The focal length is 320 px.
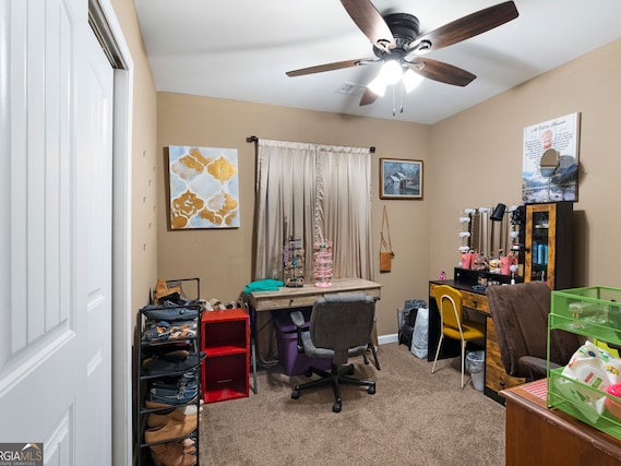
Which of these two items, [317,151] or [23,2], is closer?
[23,2]

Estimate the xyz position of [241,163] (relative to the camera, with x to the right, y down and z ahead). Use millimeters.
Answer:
(-698, -714, 3297)

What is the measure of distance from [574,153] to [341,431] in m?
2.69

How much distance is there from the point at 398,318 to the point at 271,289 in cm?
175

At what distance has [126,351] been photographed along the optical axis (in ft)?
5.34

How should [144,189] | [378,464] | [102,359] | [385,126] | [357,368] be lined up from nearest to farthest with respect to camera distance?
[102,359] < [378,464] < [144,189] < [357,368] < [385,126]

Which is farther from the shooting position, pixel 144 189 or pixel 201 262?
pixel 201 262

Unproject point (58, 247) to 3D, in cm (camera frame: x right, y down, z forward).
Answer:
(-62, 3, 81)

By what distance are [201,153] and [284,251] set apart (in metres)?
1.26

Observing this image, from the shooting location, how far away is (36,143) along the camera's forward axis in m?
0.70

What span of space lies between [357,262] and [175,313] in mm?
2150

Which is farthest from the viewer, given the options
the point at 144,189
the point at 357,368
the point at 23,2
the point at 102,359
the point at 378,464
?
the point at 357,368

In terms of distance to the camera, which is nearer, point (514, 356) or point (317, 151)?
point (514, 356)

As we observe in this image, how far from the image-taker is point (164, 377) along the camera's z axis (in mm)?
1882

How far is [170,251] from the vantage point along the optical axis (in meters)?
3.10

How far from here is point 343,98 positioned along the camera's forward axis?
126 inches

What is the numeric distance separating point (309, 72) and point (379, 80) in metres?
0.47

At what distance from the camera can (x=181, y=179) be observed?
3095mm

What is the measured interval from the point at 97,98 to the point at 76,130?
1.83ft

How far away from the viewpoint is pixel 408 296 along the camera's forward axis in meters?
3.95

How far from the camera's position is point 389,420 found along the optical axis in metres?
2.27

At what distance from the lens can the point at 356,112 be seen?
11.9ft

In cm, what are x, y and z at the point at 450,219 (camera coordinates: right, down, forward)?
(165, -15, 370)
